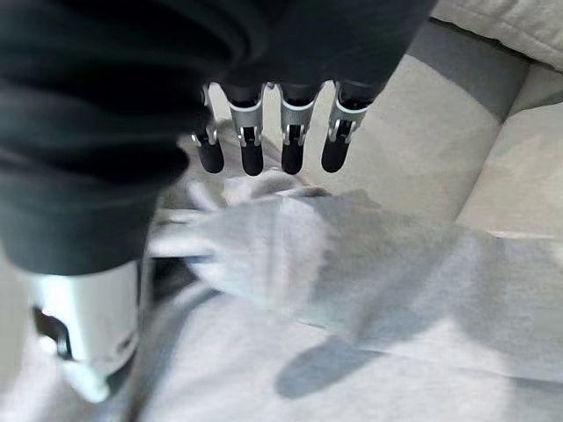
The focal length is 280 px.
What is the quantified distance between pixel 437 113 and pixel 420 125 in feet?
0.074

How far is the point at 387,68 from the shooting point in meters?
0.076

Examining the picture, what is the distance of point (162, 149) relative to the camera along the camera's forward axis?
2.25 inches

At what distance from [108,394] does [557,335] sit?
0.176m

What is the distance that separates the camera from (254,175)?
171mm

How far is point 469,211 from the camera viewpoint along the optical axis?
0.290 m

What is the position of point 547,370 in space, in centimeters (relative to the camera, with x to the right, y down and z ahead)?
(11.6, 6.1, 11.3)

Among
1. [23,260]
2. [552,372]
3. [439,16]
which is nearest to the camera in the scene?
[23,260]

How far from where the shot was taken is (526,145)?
263 mm

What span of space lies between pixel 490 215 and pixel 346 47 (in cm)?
27.8

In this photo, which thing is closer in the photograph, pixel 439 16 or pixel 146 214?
pixel 146 214

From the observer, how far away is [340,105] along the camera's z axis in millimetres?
123

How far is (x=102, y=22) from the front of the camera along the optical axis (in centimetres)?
3.8

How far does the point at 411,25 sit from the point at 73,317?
0.102 m

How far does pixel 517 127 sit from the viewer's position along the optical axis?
28.2 cm

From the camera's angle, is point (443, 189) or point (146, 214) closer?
point (146, 214)

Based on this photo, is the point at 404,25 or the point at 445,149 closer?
the point at 404,25

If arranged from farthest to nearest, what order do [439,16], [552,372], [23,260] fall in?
[439,16]
[552,372]
[23,260]

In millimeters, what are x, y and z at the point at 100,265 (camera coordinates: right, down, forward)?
(-37, 9, 61)

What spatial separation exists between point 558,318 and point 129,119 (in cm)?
17.9

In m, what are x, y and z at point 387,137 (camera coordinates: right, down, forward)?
(0.132, -0.096, 0.309)

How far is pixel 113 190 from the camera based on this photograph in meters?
0.050

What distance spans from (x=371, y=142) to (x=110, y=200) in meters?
0.308
